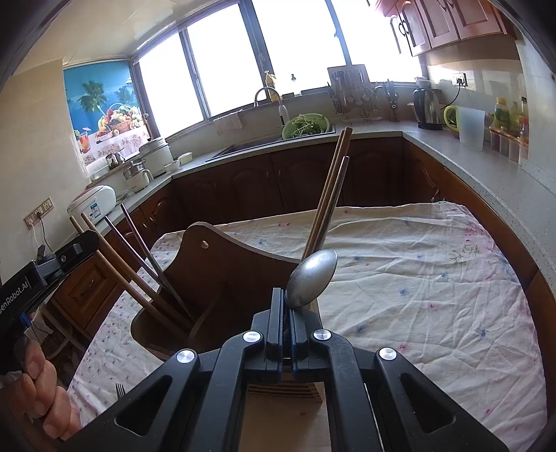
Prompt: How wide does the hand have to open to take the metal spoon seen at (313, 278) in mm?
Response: 18 mm

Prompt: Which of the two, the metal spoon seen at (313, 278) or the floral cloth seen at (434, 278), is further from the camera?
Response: the floral cloth

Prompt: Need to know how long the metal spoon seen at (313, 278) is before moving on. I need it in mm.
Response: 37 mm

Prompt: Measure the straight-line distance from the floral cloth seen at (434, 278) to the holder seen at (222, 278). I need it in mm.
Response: 287 mm

